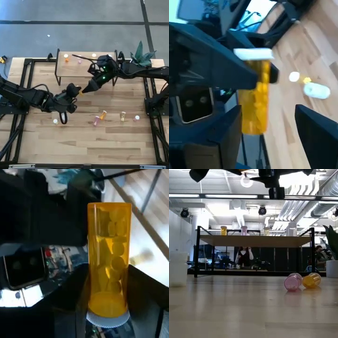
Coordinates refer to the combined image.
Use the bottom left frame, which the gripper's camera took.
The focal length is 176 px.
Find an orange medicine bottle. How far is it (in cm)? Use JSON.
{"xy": [108, 251], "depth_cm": 8.9}
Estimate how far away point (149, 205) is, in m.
0.51
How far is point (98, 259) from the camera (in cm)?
9.1
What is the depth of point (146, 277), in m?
0.09
